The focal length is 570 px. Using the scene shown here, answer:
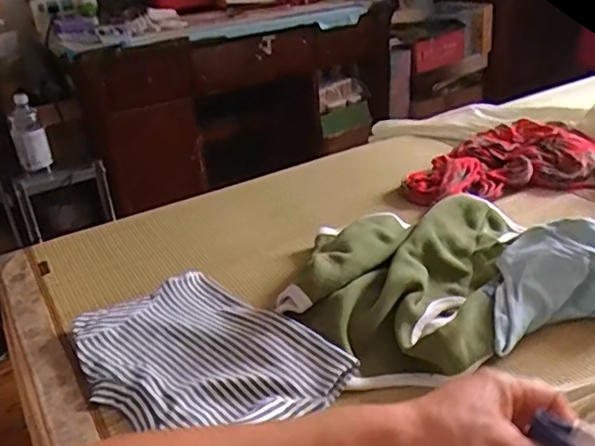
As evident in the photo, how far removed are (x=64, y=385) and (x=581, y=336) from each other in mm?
601

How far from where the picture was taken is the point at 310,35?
5.673 ft

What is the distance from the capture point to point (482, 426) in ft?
1.110

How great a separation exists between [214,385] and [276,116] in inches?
51.52

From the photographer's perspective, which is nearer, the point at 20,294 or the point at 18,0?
the point at 20,294

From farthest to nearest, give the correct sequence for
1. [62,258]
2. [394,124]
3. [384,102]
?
1. [384,102]
2. [394,124]
3. [62,258]

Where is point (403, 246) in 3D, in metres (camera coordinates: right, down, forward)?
(0.139, 0.031, 0.750)

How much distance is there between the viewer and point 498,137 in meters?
1.097

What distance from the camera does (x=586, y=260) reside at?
683 millimetres

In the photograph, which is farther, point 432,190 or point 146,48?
point 146,48

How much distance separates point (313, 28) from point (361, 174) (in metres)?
0.780

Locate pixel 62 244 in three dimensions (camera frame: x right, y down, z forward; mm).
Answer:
(-378, 35, 917)

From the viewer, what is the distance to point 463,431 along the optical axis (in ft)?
1.097

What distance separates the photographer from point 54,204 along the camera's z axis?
1502mm

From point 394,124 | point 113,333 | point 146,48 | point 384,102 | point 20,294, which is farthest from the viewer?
point 384,102

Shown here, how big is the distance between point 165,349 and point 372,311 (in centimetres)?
24.8

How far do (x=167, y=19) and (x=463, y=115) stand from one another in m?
0.903

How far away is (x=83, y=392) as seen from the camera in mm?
632

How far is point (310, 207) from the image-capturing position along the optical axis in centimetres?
103.3

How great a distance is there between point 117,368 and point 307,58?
1343 mm

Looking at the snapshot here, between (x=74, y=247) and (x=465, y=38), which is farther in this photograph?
(x=465, y=38)

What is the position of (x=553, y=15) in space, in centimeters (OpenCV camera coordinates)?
(90.9, -73.6, 204.8)

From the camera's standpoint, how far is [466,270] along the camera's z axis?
29.23 inches
